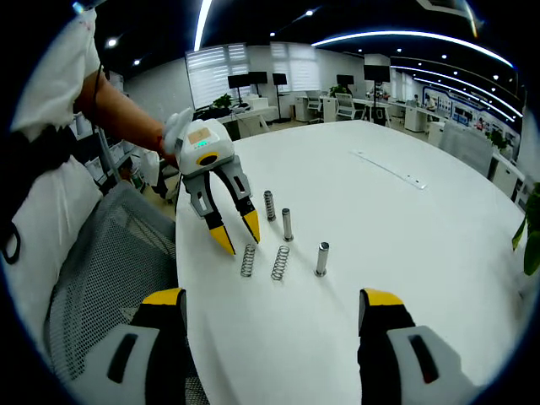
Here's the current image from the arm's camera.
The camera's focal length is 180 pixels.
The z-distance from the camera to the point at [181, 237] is 13 in.
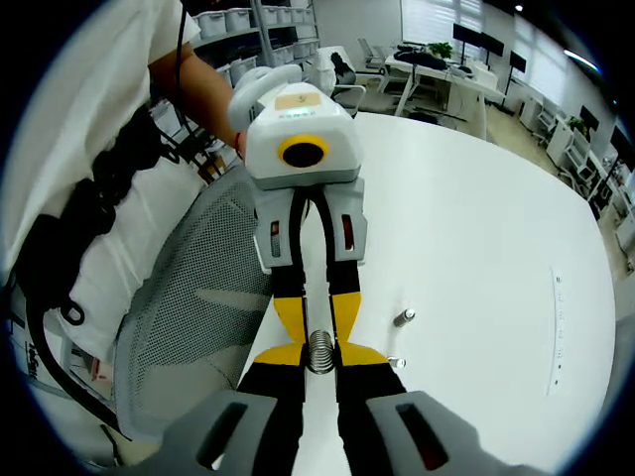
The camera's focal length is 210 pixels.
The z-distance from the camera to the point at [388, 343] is 10 in.
